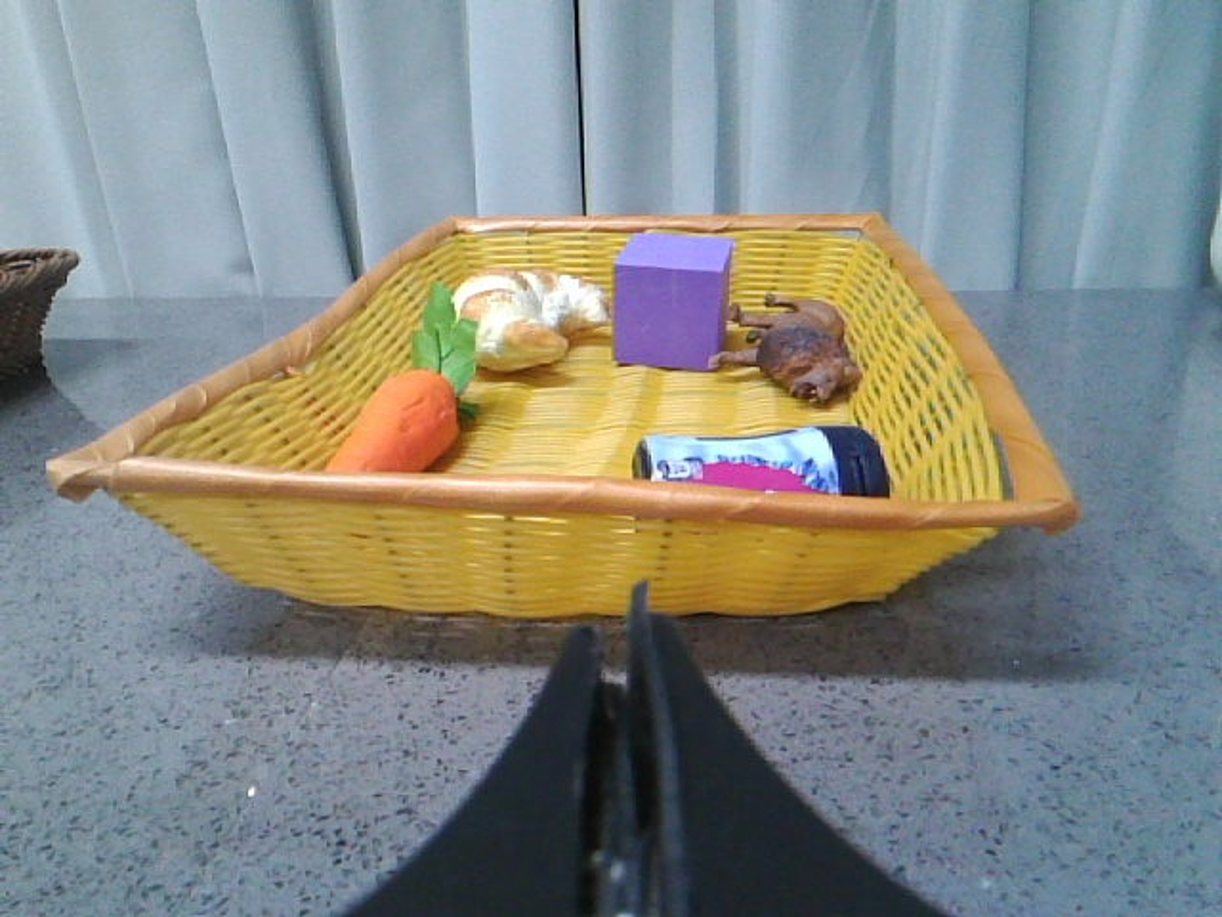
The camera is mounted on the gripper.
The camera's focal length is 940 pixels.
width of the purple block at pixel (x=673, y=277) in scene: 2.4 inches.
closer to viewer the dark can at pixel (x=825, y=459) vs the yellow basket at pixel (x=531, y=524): The yellow basket.
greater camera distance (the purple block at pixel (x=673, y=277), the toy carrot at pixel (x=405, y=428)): The purple block.
